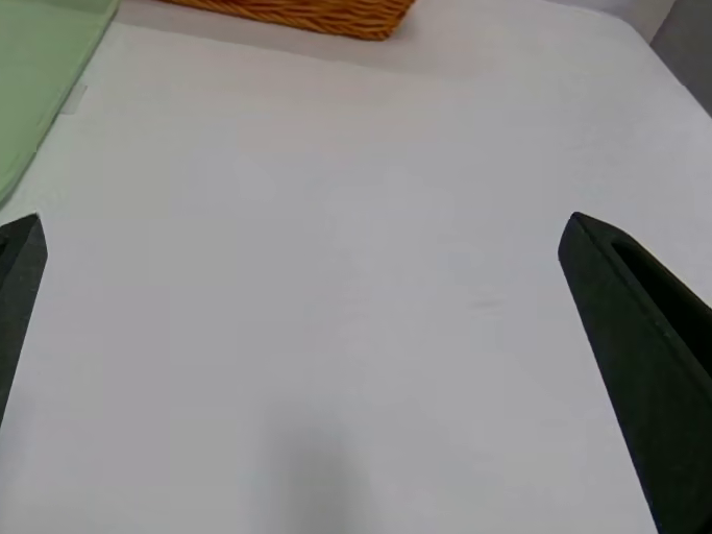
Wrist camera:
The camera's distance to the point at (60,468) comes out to 7.2 inches.
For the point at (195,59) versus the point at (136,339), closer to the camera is the point at (136,339).
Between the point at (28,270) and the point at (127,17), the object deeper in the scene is the point at (127,17).
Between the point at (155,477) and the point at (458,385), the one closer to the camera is the point at (155,477).
